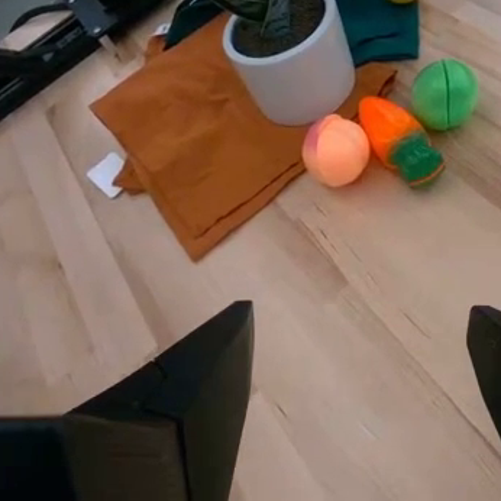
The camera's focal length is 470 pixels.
[request] To widen the gap between the peach-coloured ball at (x=336, y=146) and the green ball at (x=446, y=87) by nudging only the green ball at (x=446, y=87), which side of the green ball at (x=446, y=87) do you touch, right or left, in the camera's view?
[reply] Left.
[request] Which way, right or left in the image, would the green ball at (x=446, y=87) be shoved if the peach-coloured ball at (x=336, y=146) were pushed straight into it?
[reply] Right.
